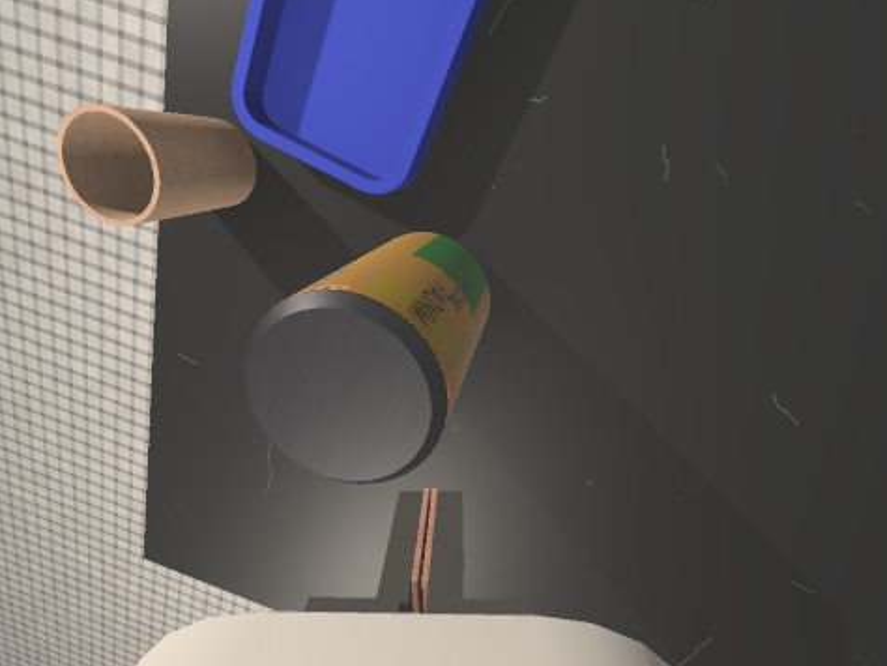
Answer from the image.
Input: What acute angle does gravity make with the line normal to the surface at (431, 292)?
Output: 90°
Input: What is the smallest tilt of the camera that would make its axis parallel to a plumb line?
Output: 22°
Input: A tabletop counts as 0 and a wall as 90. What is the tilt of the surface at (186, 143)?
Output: 89°
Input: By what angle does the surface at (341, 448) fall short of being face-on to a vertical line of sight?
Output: 0°
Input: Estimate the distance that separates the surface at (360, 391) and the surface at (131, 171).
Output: 6.6 in
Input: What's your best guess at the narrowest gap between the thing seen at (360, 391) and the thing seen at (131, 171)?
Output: 2.8 in
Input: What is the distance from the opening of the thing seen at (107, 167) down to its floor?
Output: 2.6 in
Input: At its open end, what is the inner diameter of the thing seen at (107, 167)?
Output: 1.5 in
